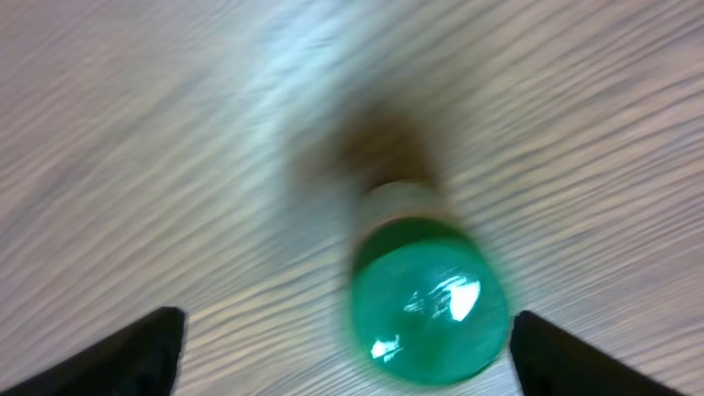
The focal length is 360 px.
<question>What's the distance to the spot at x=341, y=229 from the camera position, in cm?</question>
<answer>approx. 21 cm</answer>
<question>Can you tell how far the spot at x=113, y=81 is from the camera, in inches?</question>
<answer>approx. 8 in</answer>
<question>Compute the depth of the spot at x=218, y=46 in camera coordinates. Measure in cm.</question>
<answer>approx. 18 cm</answer>
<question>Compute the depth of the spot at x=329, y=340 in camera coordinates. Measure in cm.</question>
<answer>approx. 24 cm</answer>
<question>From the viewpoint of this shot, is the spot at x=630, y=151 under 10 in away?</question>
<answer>yes</answer>
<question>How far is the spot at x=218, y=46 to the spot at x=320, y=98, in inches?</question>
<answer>approx. 2 in</answer>
